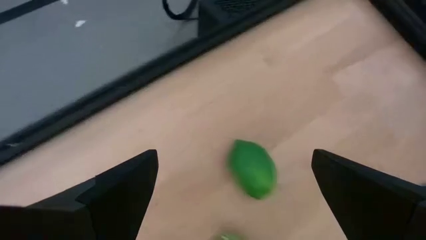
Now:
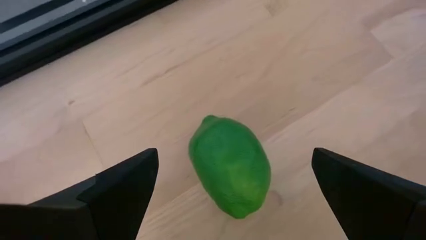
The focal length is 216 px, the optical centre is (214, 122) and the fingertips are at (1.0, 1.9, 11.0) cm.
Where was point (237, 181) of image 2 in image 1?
[260, 179]
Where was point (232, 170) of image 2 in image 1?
[256, 174]
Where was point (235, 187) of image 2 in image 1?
[259, 183]
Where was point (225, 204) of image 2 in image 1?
[252, 192]
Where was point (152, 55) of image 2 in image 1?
[190, 96]
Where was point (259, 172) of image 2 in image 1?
[270, 173]
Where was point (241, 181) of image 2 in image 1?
[261, 179]
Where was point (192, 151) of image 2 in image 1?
[231, 163]
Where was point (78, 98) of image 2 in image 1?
[144, 127]
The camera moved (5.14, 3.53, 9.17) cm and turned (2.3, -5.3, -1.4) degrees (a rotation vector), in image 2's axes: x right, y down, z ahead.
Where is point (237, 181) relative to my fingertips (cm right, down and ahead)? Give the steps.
Match in image 1: (260, 179)
Lens distortion: small
With the camera's turn undone = (260, 179) rotated by (-2.3, 5.3, 1.4) degrees = (280, 191)
Parallax in x = 280 - 237 = 43 px
Pixels from centre = 280 - 214 = 66 px
Depth = (focal length * move right - pixels from centre * move ahead) / parallax = (216 * 5.14 - 66 * 9.17) / 43 = (1110.24 - 605.22) / 43 = 505.02 / 43 = 11.7 cm
Right of the camera = (x - centre x) * depth / focal length = (237 - 214) * 11.7 / 216 = 1.2 cm
Down from the camera = (y - centre y) * depth / focal length = (181 - 122) * 11.7 / 216 = 3.2 cm
From the fingertips = (right, down, depth) - fingertips = (1.2, 3.2, 11.7) - (1.0, 1.9, 11.0) = (0.2, 1.3, 0.7) cm
Is that point where the fingertips would close? maybe
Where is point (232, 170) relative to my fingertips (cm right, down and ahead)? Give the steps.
Match in image 1: (256, 174)
Lens distortion: small
With the camera's turn undone = (256, 174) rotated by (-2.3, 5.3, 1.4) degrees = (276, 186)
Parallax in x = 276 - 232 = 44 px
Pixels from centre = 276 - 214 = 62 px
Depth = (focal length * move right - pixels from centre * move ahead) / parallax = (216 * 5.14 - 62 * 9.17) / 44 = (1110.24 - 568.54) / 44 = 541.7 / 44 = 12.3 cm
Right of the camera = (x - centre x) * depth / focal length = (232 - 214) * 12.3 / 216 = 1.0 cm
Down from the camera = (y - centre y) * depth / focal length = (170 - 122) * 12.3 / 216 = 2.7 cm
From the fingertips = (right, down, depth) - fingertips = (1.0, 2.7, 12.3) - (1.0, 1.9, 11.0) = (0.0, 0.8, 1.3) cm
Is that point where the fingertips would close? maybe
